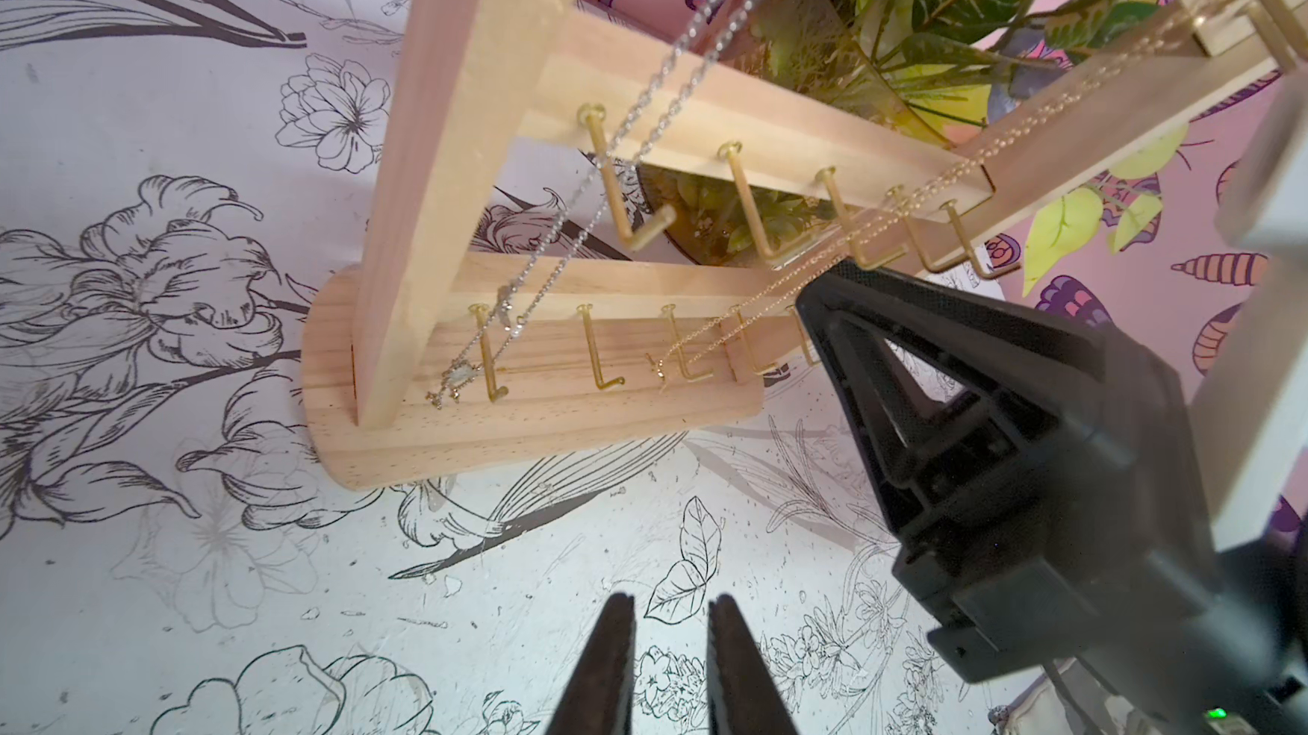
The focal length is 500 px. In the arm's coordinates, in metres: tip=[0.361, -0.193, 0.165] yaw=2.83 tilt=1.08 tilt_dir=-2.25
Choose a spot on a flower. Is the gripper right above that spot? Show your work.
Flower: pixel (334, 99)
Going straight down, the gripper lands at: (467, 626)
Offset right in the picture ≈ -0.109 m
Offset up in the picture ≈ 0.219 m
Picture right, in the arm's axes = (cos(yaw), sin(yaw)) = (cos(2.83), sin(2.83)) = (-0.952, 0.307)
Picture up, in the arm's axes = (-sin(yaw), cos(yaw)) = (-0.307, -0.952)
Move = offset right × picture right + offset up × picture up = -0.109 × (-0.952, 0.307) + 0.219 × (-0.307, -0.952) = (0.037, -0.242) m
New position = tip + move = (0.361, -0.193) + (0.037, -0.242) = (0.398, -0.435) m
Length of the move = √(0.037² + (-0.242)²) = 0.245 m
Lined up (within 0.02 m)? 0.245 ≥ 0.02, so no
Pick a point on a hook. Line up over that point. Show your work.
Hook: pixel (592, 112)
Going straight down, the gripper lands at: (467, 626)
Offset right in the picture ≈ -0.035 m (measured in the arm's xy plane; from this camera angle, the point appears right of the landing spot)
Offset up in the picture ≈ 0.086 m
Picture right, in the arm's axes = (cos(yaw), sin(yaw)) = (cos(2.83), sin(2.83)) = (-0.952, 0.307)
Picture up, in the arm's axes = (-sin(yaw), cos(yaw)) = (-0.307, -0.952)
Move = offset right × picture right + offset up × picture up = -0.035 × (-0.952, 0.307) + 0.086 × (-0.307, -0.952) = (0.007, -0.093) m
New position = tip + move = (0.361, -0.193) + (0.007, -0.093) = (0.368, -0.286) m
Length of the move = √(0.007² + (-0.093)²) = 0.093 m
Already lined up (within 0.02 m)? 0.093 ≥ 0.02, so no
